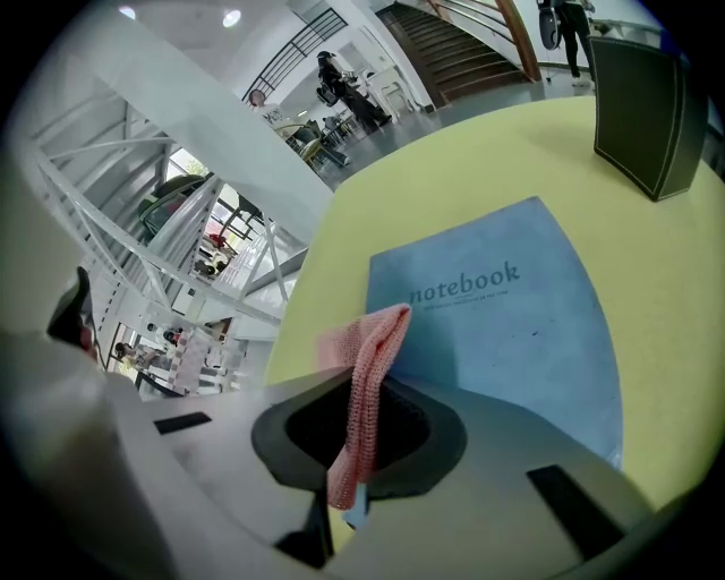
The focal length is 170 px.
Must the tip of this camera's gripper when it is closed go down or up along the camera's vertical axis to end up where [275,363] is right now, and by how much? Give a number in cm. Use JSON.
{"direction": "down", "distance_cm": 4.0}

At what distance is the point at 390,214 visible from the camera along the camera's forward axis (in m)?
0.19

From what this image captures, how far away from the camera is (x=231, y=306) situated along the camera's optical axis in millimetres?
569

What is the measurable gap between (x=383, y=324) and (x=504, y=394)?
7.4 cm

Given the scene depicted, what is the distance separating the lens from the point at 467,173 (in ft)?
0.48

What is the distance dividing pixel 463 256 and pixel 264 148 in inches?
33.55

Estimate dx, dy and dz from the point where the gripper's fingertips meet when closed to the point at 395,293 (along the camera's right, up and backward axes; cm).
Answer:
(3.1, 4.7, -1.7)

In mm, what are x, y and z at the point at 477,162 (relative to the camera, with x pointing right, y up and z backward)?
(126, 136, -144)

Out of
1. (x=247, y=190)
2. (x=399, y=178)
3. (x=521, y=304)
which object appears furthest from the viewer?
(x=247, y=190)

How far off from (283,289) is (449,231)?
81.5 cm

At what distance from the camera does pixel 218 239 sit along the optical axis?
11.190 ft

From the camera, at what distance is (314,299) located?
0.649 feet

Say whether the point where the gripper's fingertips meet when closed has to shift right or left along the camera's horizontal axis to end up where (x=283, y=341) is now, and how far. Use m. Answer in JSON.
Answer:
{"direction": "left", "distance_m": 0.090}

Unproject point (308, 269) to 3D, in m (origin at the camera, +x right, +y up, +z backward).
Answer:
(-0.079, 0.025, -0.242)

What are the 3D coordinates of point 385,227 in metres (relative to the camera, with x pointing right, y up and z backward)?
(0.025, 0.065, -0.183)

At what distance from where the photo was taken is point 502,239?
91 millimetres

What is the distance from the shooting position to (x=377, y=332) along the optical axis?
0.10 m

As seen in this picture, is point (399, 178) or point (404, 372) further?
point (399, 178)

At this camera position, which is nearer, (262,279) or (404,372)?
(404,372)

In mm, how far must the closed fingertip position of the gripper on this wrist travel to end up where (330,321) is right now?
67

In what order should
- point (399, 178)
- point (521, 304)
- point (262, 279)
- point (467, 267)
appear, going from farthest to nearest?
point (262, 279) → point (399, 178) → point (467, 267) → point (521, 304)

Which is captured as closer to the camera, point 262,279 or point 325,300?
point 325,300

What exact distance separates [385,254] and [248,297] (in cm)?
236.7

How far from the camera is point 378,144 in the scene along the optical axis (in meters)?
1.64

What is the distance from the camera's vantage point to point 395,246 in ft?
0.53

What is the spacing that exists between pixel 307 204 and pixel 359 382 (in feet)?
2.62

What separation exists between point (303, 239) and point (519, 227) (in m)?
0.87
